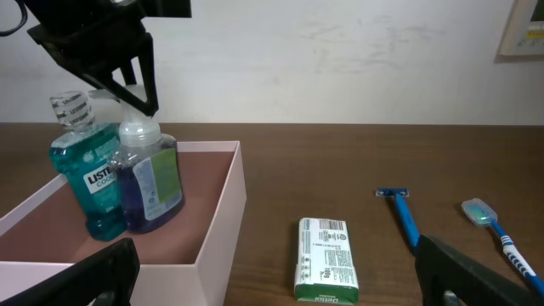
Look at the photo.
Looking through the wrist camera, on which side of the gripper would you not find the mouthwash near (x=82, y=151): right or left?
Right
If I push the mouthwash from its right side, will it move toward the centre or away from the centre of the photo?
Away from the centre
